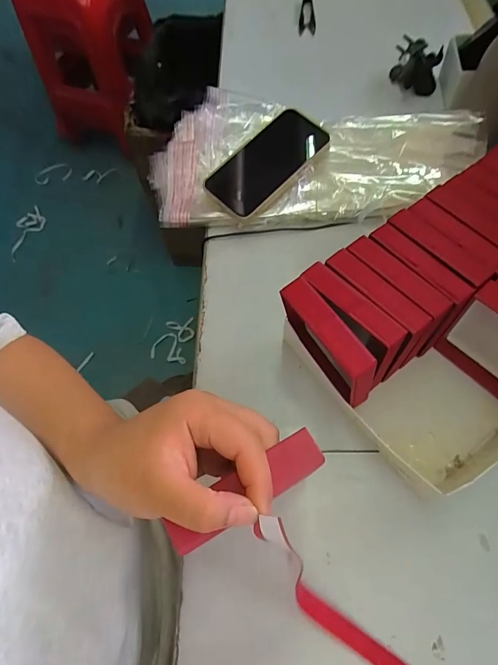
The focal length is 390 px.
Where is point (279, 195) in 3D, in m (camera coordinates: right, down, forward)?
(0.035, -0.153, 0.436)

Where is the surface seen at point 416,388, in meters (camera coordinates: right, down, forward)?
(0.153, 0.051, 0.346)

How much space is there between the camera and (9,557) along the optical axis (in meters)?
0.199

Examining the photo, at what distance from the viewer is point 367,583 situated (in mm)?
283

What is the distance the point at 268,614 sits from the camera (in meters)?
0.274

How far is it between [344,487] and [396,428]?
69mm

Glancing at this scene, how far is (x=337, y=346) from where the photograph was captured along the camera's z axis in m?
0.268

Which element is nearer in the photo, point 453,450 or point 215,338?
point 453,450

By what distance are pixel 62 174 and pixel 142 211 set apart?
16.84 inches

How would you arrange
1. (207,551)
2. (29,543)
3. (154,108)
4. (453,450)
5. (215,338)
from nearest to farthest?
(29,543) → (207,551) → (453,450) → (215,338) → (154,108)

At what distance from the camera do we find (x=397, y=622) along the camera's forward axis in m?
0.268

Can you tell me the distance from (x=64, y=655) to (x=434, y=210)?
39.9 centimetres

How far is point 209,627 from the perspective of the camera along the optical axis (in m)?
0.273

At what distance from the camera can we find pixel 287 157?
1.867 feet

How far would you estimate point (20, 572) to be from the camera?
20.2 centimetres

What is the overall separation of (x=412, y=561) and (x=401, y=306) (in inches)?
7.74

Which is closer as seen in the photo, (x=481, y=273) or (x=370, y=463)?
(x=481, y=273)

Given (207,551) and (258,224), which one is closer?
(207,551)

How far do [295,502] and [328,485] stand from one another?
3.1cm

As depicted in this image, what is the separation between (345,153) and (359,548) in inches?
16.49

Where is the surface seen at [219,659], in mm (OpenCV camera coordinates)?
(-21, 232, 266)

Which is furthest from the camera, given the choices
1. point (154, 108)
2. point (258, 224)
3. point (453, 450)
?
point (154, 108)

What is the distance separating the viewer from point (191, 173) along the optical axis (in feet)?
1.525
